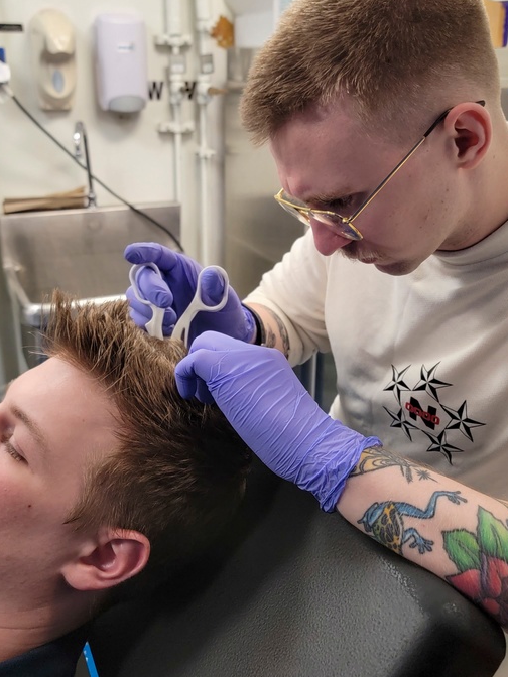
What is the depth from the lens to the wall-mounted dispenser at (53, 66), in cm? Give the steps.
Opposite edges: (52, 8), (56, 111)
Physical size parallel to the image plane ≈ 39.4 cm
Size in pixels = √((56 − 52)² + (111 − 8)²) = 103 px
Focal length ≈ 630 px
Distance from the camera = focal length × physical size / size in pixels = 630 × 39.4 / 103 = 241.0 cm
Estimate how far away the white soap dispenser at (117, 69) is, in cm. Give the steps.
Opposite edges: (121, 13), (122, 113)
Physical size parallel to the image plane ≈ 39.4 cm
Size in pixels = √((122 − 121)² + (113 − 13)²) = 100 px
Distance from the camera = focal length × physical size / size in pixels = 630 × 39.4 / 100 = 248.2 cm
